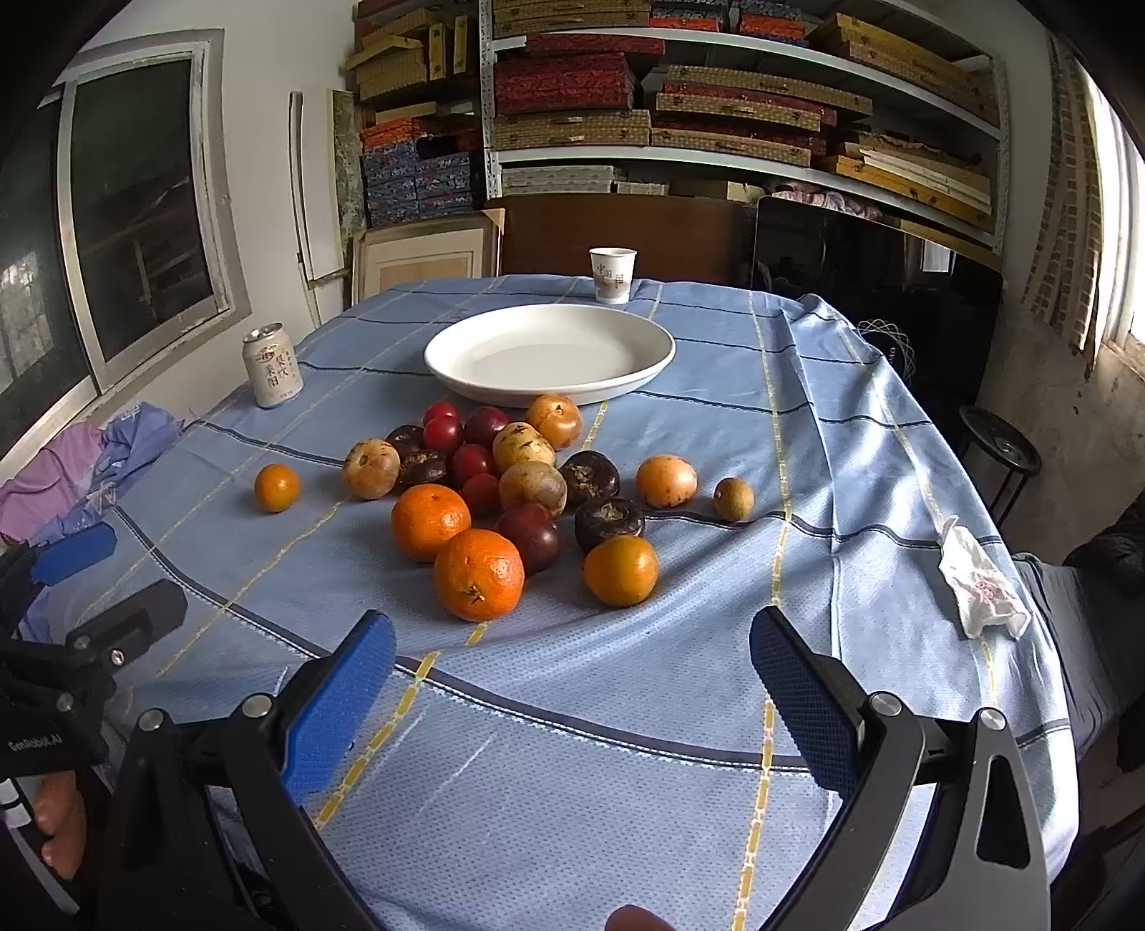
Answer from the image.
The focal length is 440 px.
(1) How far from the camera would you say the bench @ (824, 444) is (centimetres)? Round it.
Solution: 33 cm
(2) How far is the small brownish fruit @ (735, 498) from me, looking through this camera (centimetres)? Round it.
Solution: 27 cm
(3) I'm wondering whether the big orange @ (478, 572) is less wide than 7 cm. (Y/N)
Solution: Y
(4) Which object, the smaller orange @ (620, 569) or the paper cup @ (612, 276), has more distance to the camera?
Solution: The paper cup
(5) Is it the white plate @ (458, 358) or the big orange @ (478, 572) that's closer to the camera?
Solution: The big orange
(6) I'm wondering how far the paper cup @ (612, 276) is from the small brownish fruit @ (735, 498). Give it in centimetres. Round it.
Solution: 49 cm
